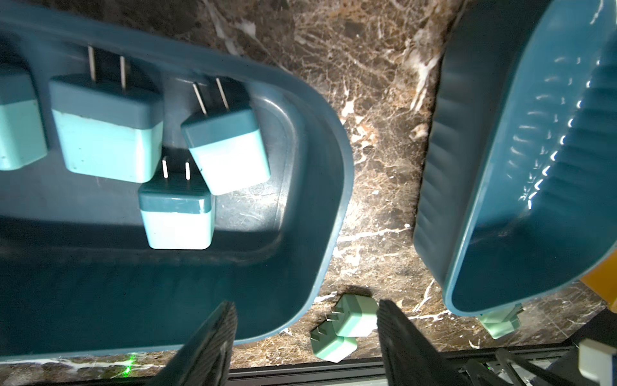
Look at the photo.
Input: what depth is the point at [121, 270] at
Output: 6.5 in or so.
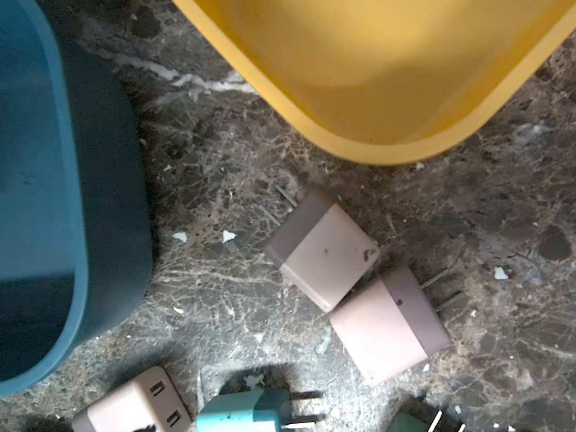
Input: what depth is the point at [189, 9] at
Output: 5.4 in or so.
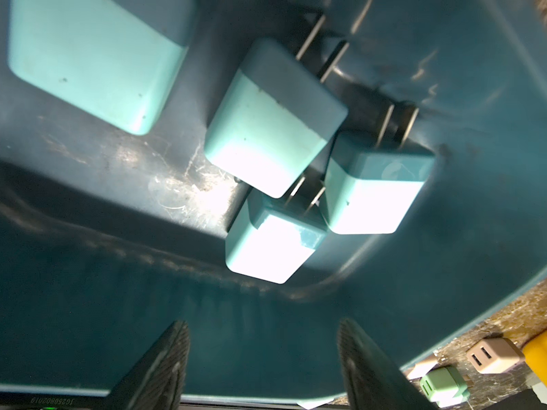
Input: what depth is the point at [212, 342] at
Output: 5.1 in or so.
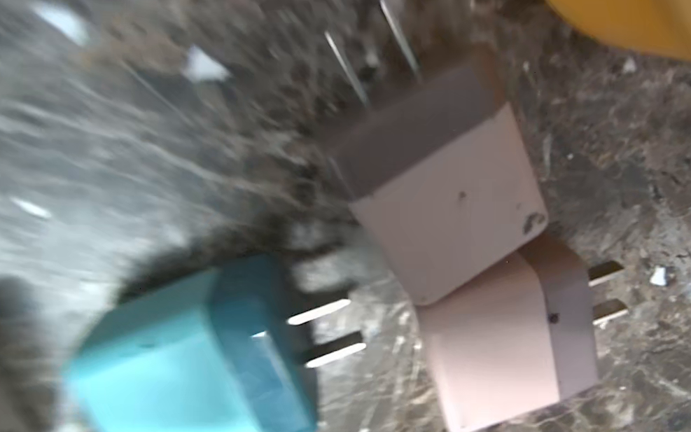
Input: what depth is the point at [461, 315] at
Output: 4.5 in or so.
